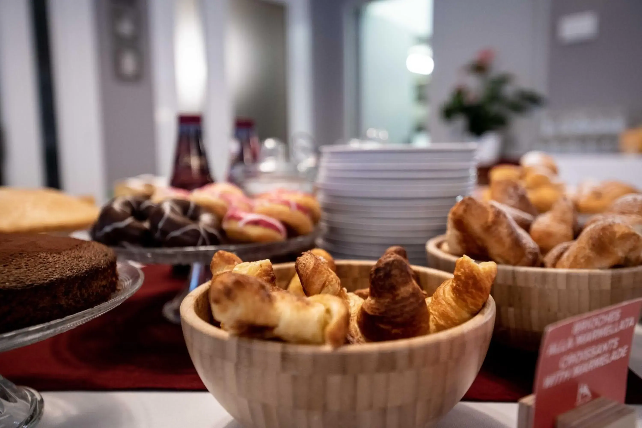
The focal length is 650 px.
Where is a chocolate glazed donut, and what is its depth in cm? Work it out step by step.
Position in the image: (183, 224)
Endpoints: (149, 217), (218, 231)
Size in the image = sqrt((218 - 149)^2 + (231 - 217)^2) = 70 px
True size ≈ 8.4 cm
Depth = focal length * true size / size in the image = 650 * 8.4 / 70 = 78.0 cm
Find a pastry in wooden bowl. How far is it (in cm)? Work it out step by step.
Position in the image: (488, 235)
Endpoints: (448, 216), (540, 258)
Size in the image = sqrt((540 - 448)^2 + (258 - 216)^2) = 101 px
True size ≈ 10.0 cm
Depth = focal length * true size / size in the image = 650 * 10.0 / 101 = 64.4 cm
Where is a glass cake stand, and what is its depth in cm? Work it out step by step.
Position in the image: (205, 258)
Endpoints: (121, 258), (313, 243)
Size in the image = sqrt((313 - 121)^2 + (258 - 243)^2) = 193 px
True size ≈ 22.8 cm
Depth = focal length * true size / size in the image = 650 * 22.8 / 193 = 76.8 cm
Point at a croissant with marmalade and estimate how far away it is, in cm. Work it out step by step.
Position in the image: (276, 312)
Endpoints: (209, 296), (347, 328)
Size in the image = sqrt((347 - 209)^2 + (328 - 296)^2) = 142 px
True size ≈ 10.1 cm
Depth = focal length * true size / size in the image = 650 * 10.1 / 142 = 46.2 cm
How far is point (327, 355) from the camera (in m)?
0.452
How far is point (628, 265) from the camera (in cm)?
61.9
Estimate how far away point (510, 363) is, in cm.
66.1
